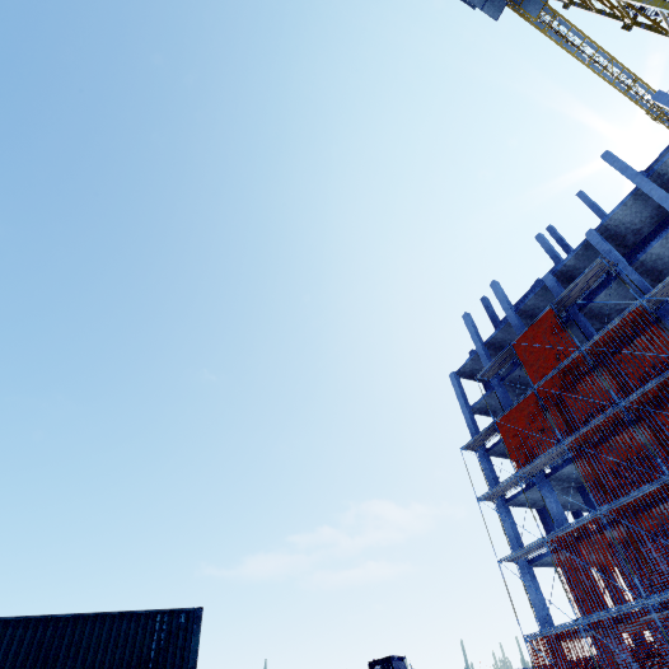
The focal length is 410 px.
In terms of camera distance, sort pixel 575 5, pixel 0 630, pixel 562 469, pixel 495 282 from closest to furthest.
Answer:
pixel 0 630
pixel 575 5
pixel 562 469
pixel 495 282

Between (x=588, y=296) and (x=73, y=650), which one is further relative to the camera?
(x=588, y=296)

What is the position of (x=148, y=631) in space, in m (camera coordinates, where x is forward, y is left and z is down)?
(13.62, 6.07, 9.81)

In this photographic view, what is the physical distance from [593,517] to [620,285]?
14249 millimetres

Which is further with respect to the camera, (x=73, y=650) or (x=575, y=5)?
(x=575, y=5)

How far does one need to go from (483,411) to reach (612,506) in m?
14.6

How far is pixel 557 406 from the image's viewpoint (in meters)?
25.5

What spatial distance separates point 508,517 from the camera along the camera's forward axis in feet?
90.7

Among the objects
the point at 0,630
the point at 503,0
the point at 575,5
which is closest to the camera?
the point at 0,630

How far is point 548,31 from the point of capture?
38.5 meters

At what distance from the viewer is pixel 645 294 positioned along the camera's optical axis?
72.3ft

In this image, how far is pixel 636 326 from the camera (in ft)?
67.8

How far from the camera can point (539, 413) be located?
24.9 m

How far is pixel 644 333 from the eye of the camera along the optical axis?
20.2m

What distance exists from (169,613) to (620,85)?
192ft

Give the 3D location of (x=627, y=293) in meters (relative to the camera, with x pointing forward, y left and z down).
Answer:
(25.55, -19.24, -2.65)

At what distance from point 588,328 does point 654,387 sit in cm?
643

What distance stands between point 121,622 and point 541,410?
25.8 meters

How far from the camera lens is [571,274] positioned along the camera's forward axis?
1153 inches

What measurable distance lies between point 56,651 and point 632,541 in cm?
2463

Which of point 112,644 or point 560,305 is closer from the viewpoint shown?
point 112,644

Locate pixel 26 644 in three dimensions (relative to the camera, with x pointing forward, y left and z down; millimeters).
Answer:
(12469, 9081, 9210)

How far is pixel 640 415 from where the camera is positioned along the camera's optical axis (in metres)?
19.5
